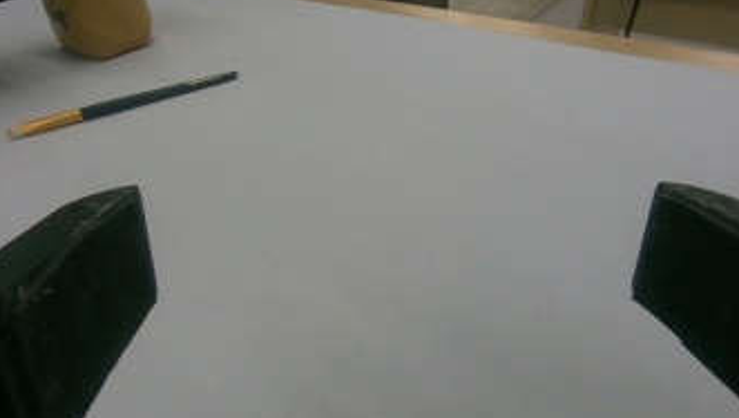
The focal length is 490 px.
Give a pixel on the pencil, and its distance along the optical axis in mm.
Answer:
(121, 103), 319 mm

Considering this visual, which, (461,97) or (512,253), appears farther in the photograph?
(461,97)

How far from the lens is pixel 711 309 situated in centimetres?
7.6

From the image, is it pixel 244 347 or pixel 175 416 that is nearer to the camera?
pixel 175 416

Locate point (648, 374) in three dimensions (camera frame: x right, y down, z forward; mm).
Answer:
(92, 55, 161)

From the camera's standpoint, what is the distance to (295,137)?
11.45 inches

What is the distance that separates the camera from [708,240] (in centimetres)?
7.5

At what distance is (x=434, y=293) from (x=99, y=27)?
1.149 feet

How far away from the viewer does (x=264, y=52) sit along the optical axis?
0.399 meters

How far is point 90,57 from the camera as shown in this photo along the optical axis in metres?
0.392

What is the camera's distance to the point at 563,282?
0.637 ft

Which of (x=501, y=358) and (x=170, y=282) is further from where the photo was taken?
(x=170, y=282)

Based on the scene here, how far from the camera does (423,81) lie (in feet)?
1.138

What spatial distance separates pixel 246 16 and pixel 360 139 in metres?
0.263

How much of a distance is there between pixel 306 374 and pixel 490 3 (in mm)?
3035

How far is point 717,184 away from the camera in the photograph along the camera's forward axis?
240 mm

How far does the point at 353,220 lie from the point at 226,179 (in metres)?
0.078

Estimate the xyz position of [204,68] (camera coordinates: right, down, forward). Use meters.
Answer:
(-0.129, -0.110, 0.377)
